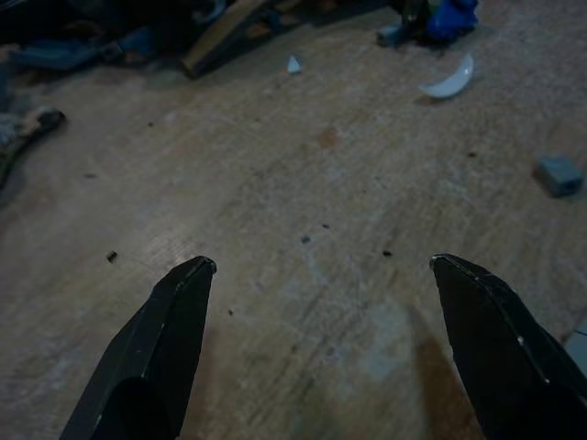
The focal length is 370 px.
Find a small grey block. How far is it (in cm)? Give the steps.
Location: (559, 174)
Edge pixels: (540, 157), (575, 192)
Size in pixels = √((575 - 540)² + (192 - 157)²) = 49 px
Actual size ≈ 2.0 cm
Distance = focal length × actual size / size in pixels = 370 × 2.0 / 49 = 15.1 cm
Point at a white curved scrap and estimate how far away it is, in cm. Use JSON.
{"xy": [448, 82], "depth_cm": 19.9}
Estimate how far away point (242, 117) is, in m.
0.221
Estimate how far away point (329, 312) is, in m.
0.137
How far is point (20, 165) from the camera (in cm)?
24.4
